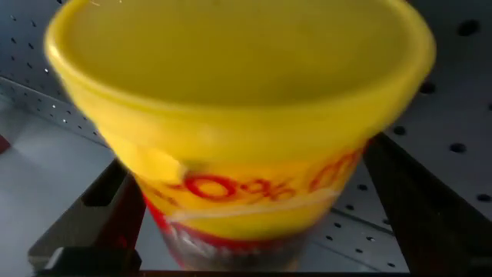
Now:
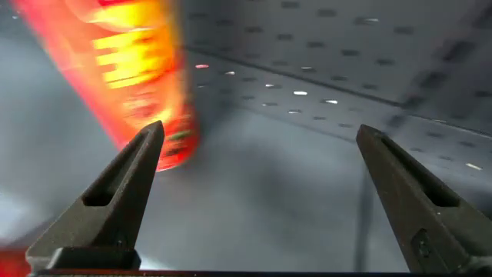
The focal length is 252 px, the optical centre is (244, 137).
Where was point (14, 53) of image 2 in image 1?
[82, 151]
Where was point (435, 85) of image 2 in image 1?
out of view
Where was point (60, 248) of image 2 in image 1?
on the gripper
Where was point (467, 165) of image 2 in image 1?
out of view
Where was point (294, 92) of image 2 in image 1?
hidden
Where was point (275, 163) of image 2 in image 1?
out of view
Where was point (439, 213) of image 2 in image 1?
on the gripper
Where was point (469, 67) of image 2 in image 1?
out of view
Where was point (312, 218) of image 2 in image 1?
out of view
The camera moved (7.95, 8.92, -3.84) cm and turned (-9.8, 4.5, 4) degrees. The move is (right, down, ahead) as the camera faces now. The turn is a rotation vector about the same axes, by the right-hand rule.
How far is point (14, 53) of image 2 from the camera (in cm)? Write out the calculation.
In image 1: (82, 151)
Lens distortion: small
Corrected for the turn = (82, 151) rotated by (9.8, -4.5, -4) degrees = (52, 120)
Parallax in y = 120 - 53 = 67 px
Pixels from centre = 120 - 137 = -17 px
Depth = (focal length * move down - pixels from centre * move ahead) / parallax = (252 * 8.92 - (-17) * (-3.84)) / 67 = (2247.84 - 65.28) / 67 = 2182.56 / 67 = 32.6 cm
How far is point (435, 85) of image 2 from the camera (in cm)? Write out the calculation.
In image 1: out of view, so can't triangulate
Depth ≈ 17.9 cm
